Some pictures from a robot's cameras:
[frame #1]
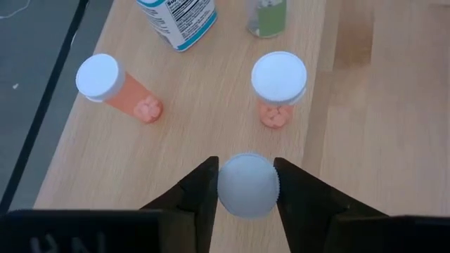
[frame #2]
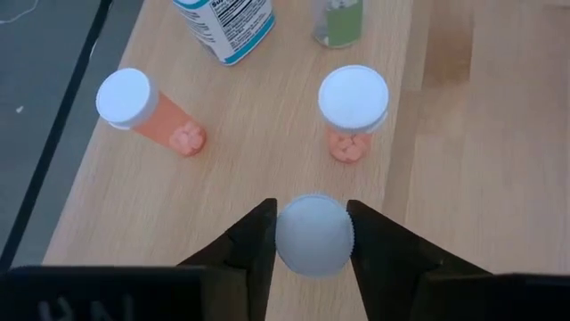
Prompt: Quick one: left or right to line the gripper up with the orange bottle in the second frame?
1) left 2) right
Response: 1

